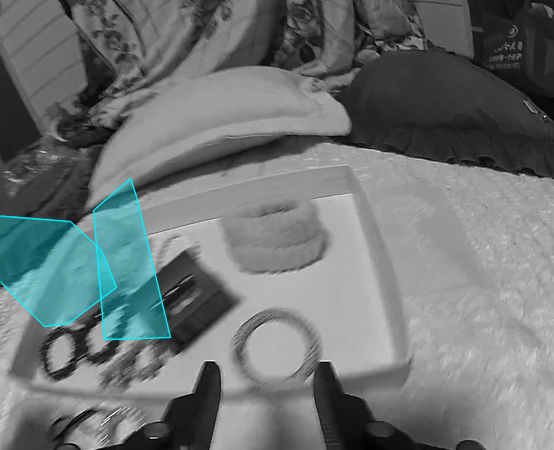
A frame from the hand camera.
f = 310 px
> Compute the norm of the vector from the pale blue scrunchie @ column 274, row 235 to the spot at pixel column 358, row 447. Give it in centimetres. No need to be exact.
About 17 centimetres
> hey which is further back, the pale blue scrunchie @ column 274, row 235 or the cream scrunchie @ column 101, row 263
The cream scrunchie
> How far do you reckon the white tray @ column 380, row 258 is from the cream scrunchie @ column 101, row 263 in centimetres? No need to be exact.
About 25 centimetres
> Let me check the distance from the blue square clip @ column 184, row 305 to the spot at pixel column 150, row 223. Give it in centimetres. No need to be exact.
About 16 centimetres
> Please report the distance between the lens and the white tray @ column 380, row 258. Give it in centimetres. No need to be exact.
About 21 centimetres
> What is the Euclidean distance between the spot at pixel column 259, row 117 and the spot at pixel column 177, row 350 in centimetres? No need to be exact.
About 29 centimetres
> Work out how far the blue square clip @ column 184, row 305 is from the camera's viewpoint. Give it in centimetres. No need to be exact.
About 21 centimetres
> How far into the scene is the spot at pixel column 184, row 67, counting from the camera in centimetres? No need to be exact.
About 82 centimetres
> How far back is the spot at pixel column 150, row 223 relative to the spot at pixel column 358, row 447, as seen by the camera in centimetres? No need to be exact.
About 27 centimetres
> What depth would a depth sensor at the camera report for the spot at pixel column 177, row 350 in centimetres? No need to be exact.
About 20 centimetres
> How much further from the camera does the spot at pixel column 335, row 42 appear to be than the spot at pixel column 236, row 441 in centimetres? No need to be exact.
About 65 centimetres
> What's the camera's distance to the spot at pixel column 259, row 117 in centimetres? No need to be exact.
About 38 centimetres
